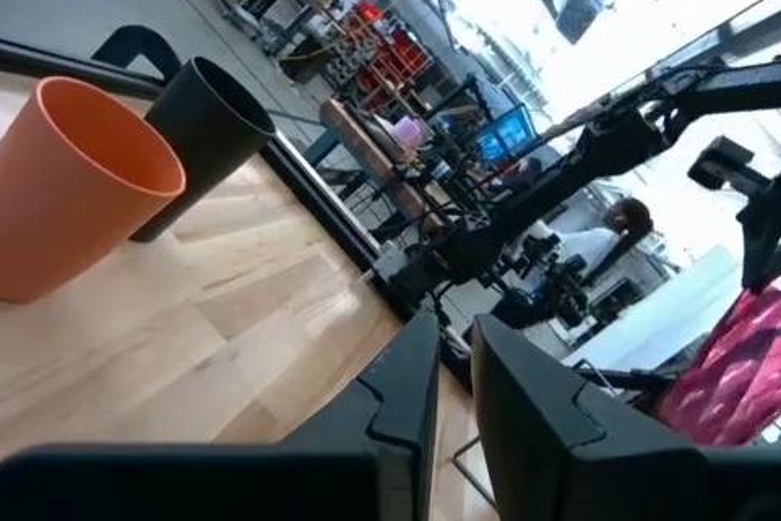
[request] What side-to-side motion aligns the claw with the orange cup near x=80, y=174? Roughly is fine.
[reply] 16 cm to the left, approximately.
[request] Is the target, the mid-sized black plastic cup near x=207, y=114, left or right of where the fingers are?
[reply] My answer: left.
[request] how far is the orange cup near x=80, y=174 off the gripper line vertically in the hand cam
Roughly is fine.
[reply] Approximately 1 cm up.
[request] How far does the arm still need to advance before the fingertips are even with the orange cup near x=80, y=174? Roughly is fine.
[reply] The orange cup near x=80, y=174: 13 cm.
